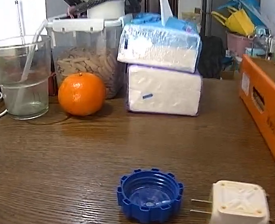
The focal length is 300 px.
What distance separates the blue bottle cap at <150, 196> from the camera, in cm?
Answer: 24.1 centimetres
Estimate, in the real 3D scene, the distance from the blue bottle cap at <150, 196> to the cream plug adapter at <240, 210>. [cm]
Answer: 7.8 centimetres
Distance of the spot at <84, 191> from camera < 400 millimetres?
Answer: yes
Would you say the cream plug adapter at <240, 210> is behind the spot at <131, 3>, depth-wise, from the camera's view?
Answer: no
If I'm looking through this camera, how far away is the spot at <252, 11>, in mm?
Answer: 2235 millimetres
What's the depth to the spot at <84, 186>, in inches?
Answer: 10.5 inches
